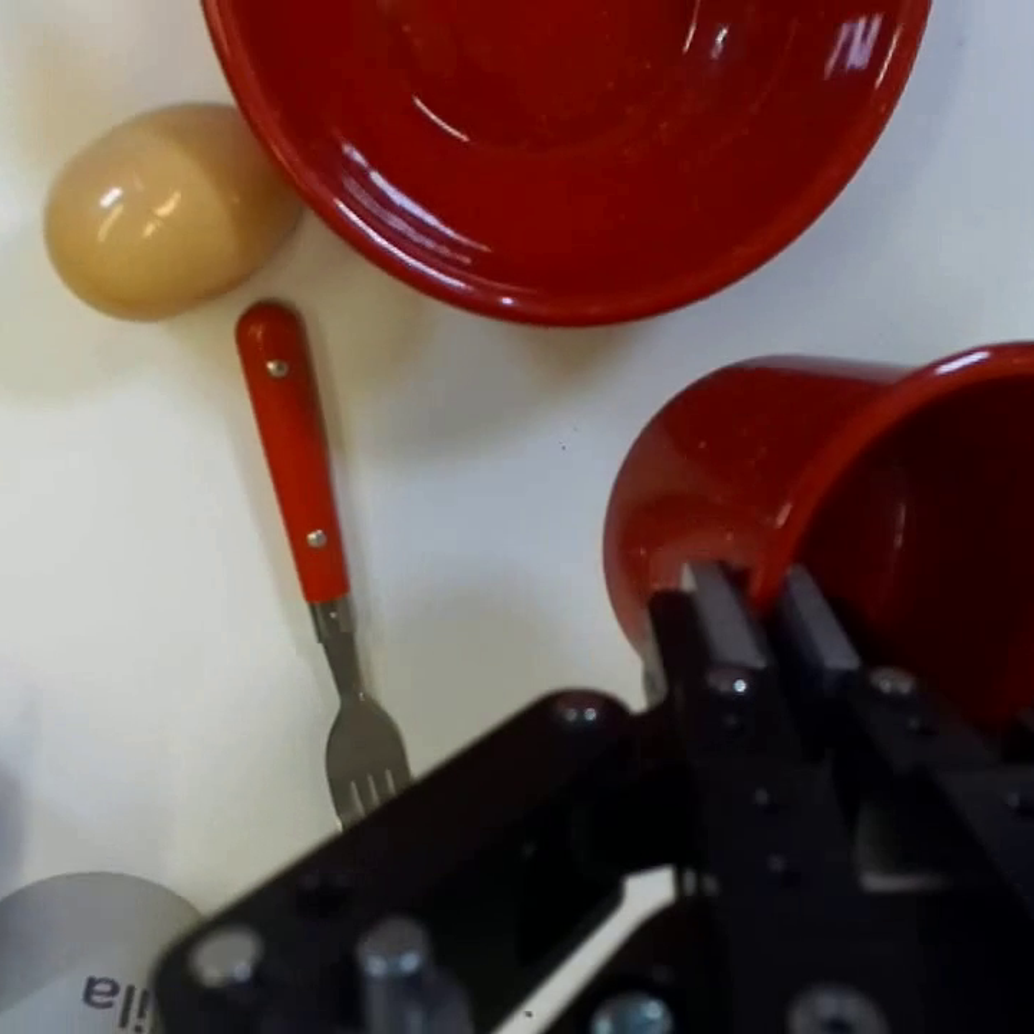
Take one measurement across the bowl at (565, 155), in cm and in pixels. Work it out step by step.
Physical size ≈ 13.6 cm
Opposite edges: (276, 162), (860, 162)
Size in the image = 860 - 276 = 584 px
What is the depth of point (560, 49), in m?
0.284
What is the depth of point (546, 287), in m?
0.255
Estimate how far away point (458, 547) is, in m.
0.328
